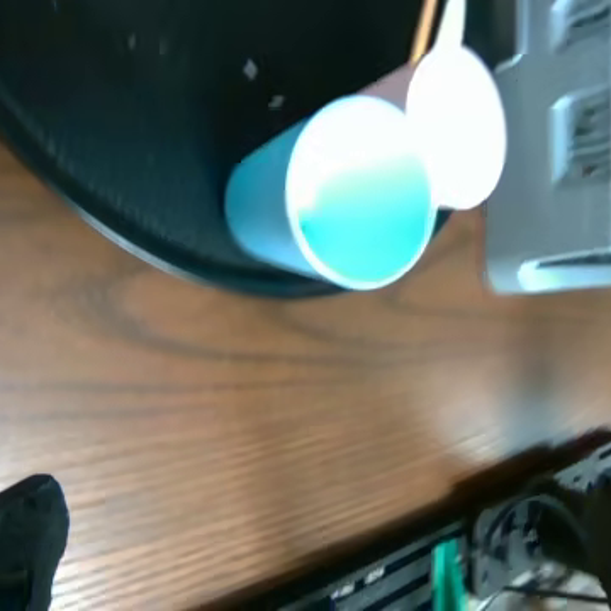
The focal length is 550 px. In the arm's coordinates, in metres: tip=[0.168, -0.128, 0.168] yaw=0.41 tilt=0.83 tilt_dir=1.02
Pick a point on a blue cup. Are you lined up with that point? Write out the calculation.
Blue cup: at (358, 196)
Spot straight below the gripper: (34, 378)
Gap right in the picture ~ 0.131 m
Gap up in the picture ~ 0.085 m
Picture right, in the arm's axes = (cos(yaw), sin(yaw)) = (cos(0.41), sin(0.41)) = (0.917, 0.399)
Picture up, in the arm's axes = (-sin(yaw), cos(yaw)) = (-0.399, 0.917)
Move = gap right * picture right + gap up * picture up = 0.131 * (0.917, 0.399) + 0.085 * (-0.399, 0.917) = (0.086, 0.130) m
Goal = tip + move = (0.168, -0.128) + (0.086, 0.130) = (0.254, 0.002) m
Length of the move = sqrt(0.086**2 + 0.130**2) = 0.156 m
Lined up (within 0.02 m)? 0.156 >= 0.02, so no
